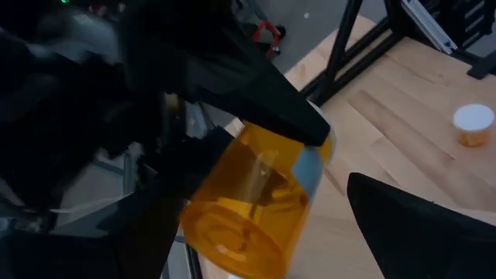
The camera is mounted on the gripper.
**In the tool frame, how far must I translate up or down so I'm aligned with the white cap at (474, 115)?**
You'd move 3.4 cm down.

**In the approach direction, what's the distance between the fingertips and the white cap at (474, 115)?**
Roughly 26.3 cm.

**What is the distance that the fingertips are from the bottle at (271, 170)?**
1.8 cm from the fingertips.

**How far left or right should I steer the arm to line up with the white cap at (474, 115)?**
Something like 32.2 cm to the right.

